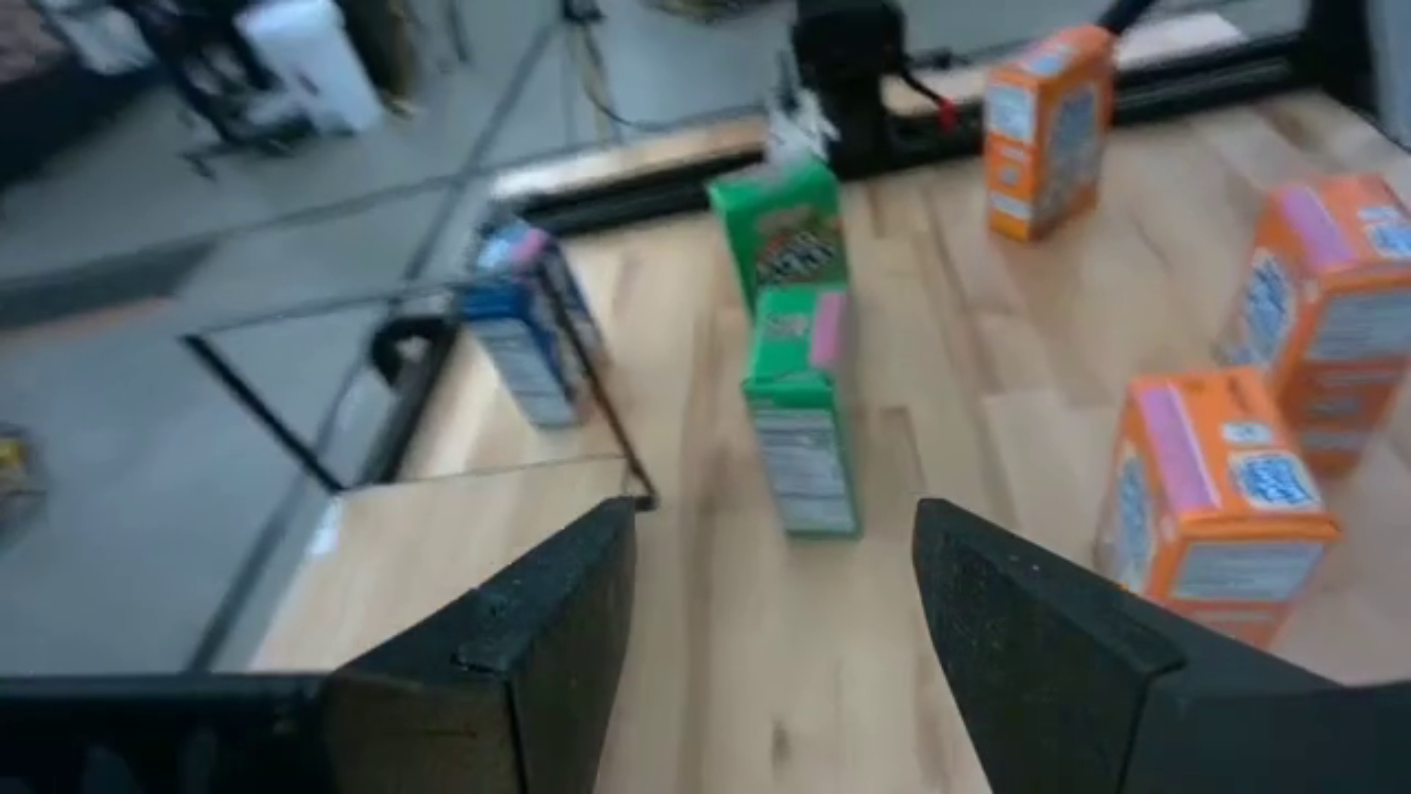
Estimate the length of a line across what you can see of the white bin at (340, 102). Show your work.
Real span ≈ 40.4 cm
Edge pixels: (284, 86), (346, 40)
Span in the image = √((346 − 284)² + (86 − 40)²) = 77 px
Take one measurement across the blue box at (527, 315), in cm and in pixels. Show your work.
Real span ≈ 13.7 cm
Edge pixels: (487, 234), (580, 419)
Span in the image = √((580 − 487)² + (419 − 234)²) = 207 px
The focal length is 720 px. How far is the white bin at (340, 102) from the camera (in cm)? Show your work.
Depth = focal length × real span / span in the image = 720 × 40.4 / 77 = 377.8 cm
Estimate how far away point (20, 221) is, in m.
4.077
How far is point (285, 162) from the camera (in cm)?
379.7
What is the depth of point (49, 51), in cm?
416.4
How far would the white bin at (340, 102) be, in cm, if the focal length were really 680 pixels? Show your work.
Depth = focal length × real span / span in the image = 680 × 40.4 / 77 = 356.8 cm
